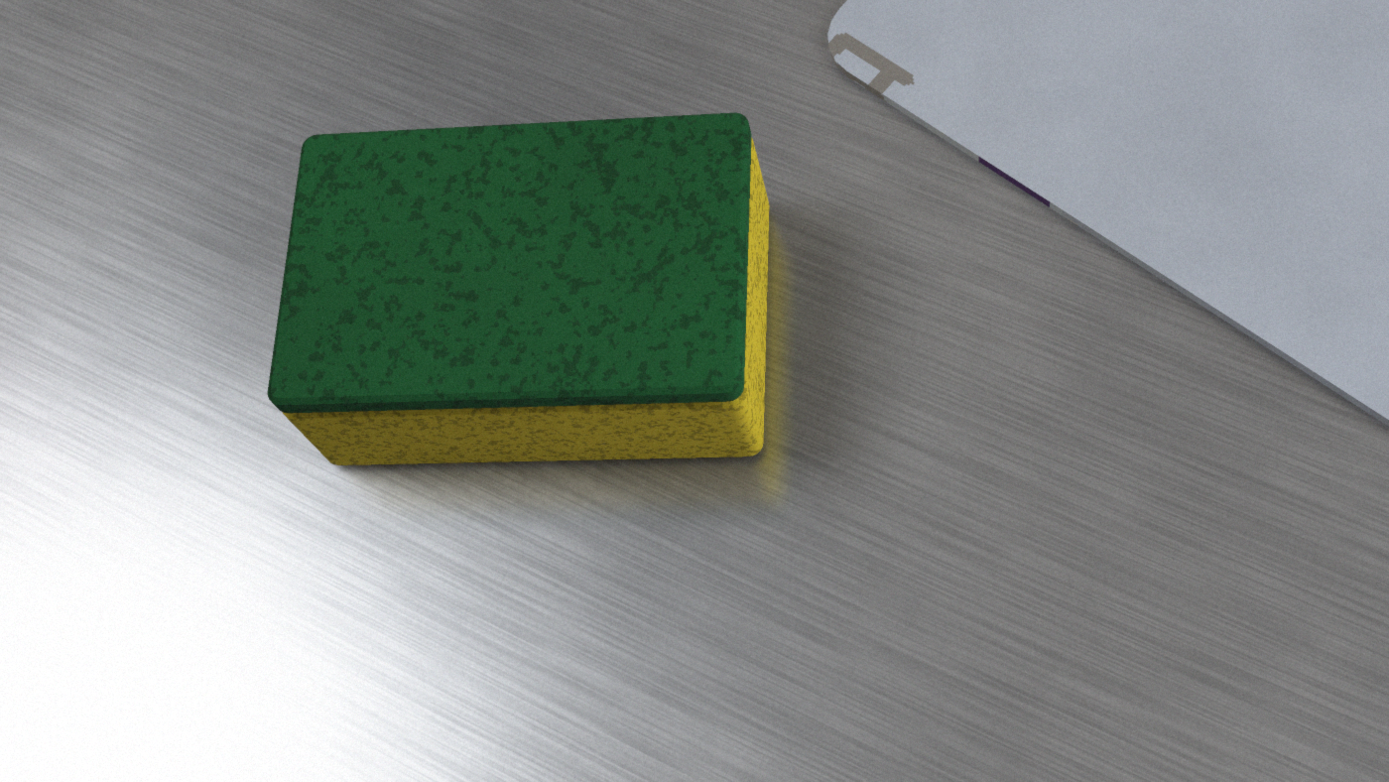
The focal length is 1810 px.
<question>Depth to the sponge @ (527, 293), please.</question>
<answer>0.337 m.</answer>
<question>How far is point (1112, 79) from me, looking through this camera?</question>
<answer>0.372 m.</answer>
<question>How far is point (475, 253) from me, looking through this camera?</question>
<answer>0.343 m.</answer>
<question>i need the depth for point (601, 242)</question>
<answer>0.339 m.</answer>
<question>Measure point (552, 213) to point (412, 457), straight line.</question>
<answer>0.058 m.</answer>
<question>What's the camera's distance to point (379, 273)?</question>
<answer>0.344 m.</answer>
<question>How far back from the lens is point (552, 213)?</question>
<answer>0.343 m.</answer>
